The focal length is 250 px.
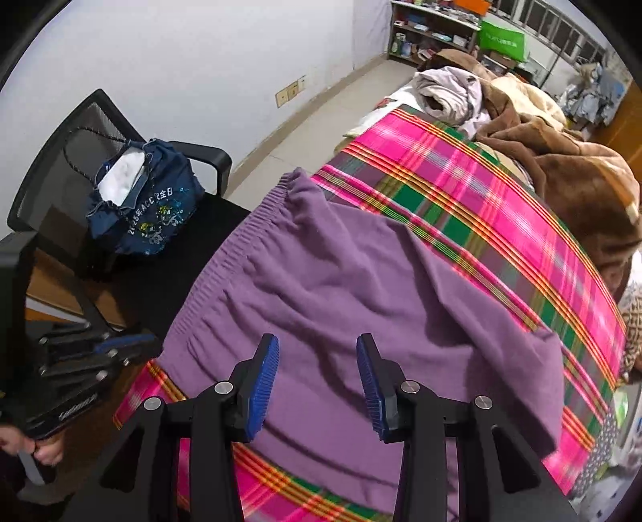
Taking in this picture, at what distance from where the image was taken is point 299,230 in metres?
0.292

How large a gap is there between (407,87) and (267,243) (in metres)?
0.957

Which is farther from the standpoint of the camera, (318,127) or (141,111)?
(318,127)

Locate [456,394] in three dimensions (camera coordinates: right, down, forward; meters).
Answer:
(0.150, 0.131, 0.227)

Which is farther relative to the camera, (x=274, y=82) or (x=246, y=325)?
(x=274, y=82)

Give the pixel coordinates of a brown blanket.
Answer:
(562,169)

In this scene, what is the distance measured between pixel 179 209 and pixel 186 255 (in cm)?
13.1

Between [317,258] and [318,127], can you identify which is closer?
[317,258]

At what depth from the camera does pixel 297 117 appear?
123.8 cm

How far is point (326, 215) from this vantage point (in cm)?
28.6

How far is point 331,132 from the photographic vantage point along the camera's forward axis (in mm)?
1271

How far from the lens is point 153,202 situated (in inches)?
20.51

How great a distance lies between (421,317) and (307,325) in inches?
5.05

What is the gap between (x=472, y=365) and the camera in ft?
0.756

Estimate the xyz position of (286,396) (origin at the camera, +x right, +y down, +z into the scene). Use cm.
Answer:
(-3.5, 12.5, 23.8)

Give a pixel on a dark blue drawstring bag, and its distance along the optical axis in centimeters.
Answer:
(148, 209), 51.8 centimeters

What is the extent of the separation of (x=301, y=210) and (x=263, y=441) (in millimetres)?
267

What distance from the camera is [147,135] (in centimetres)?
59.5

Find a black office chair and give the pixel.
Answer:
(48, 192)

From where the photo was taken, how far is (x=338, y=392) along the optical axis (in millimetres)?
239
